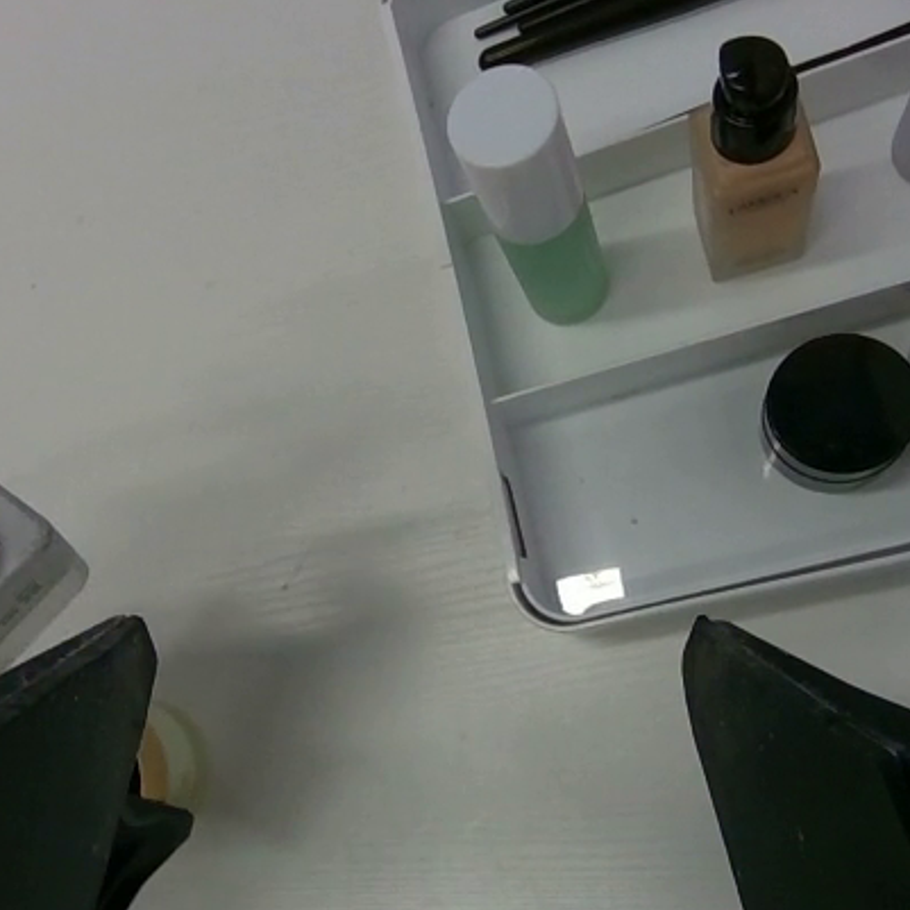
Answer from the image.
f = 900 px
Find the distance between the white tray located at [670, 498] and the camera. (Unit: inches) 12.5
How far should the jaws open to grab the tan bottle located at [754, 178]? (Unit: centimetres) 3.5
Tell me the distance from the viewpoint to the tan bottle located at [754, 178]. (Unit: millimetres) 261
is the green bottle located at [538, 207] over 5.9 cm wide No.
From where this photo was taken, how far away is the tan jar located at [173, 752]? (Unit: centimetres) 36.1
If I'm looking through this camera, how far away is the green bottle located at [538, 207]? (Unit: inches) 9.9
